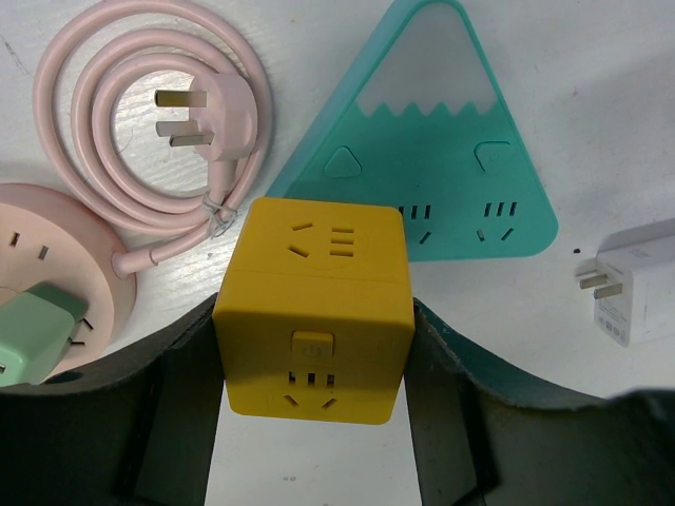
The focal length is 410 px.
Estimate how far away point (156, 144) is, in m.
0.202
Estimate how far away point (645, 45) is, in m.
0.204
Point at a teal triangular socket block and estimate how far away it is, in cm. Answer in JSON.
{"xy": [416, 134], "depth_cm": 17.0}
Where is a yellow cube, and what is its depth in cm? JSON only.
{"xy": [312, 313], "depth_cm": 11.6}
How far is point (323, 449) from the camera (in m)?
0.290
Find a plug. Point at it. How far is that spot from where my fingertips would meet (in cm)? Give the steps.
Where the fingertips would meet: pixel (319, 304), depth: about 14.9 cm
Plug: pixel (631, 279), depth: about 22.3 cm
Forward = object depth - fingertip depth = 22.3 - 14.9 = 7.4 cm
Right of the fingertips: about 16.7 cm
Down from the fingertips: about -0.4 cm
Distance = sqrt(forward^2 + right^2 + down^2) = sqrt(7.4^2 + 16.7^2 + (-0.4)^2) = 18.3 cm
